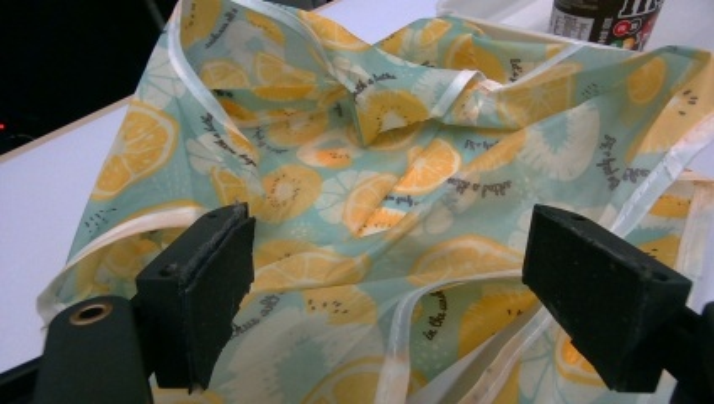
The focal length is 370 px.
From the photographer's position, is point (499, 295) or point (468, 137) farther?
point (468, 137)

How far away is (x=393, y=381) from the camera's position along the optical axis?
105 mm

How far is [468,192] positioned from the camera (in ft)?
0.477

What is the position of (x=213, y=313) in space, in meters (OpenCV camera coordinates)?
(-0.029, 0.023, 0.074)

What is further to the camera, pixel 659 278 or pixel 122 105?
pixel 122 105

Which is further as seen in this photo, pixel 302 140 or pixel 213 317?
pixel 302 140

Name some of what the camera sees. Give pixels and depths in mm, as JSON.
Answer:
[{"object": "cloth", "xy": [438, 169], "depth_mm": 216}, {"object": "jar", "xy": [603, 19], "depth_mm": 234}]

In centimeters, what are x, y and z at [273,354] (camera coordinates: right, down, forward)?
(-2.6, 4.8, 11.5)

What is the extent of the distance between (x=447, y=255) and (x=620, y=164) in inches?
3.23

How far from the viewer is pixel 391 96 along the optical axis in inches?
8.39

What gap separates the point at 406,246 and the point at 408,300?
3.1cm

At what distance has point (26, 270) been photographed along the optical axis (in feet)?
0.740

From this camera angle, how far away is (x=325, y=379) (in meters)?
0.109

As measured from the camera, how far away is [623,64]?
157mm

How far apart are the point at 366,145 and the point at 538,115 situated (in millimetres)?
103

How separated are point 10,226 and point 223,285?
0.284 metres

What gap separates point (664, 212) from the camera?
0.167 m

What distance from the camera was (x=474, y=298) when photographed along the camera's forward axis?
13.9cm
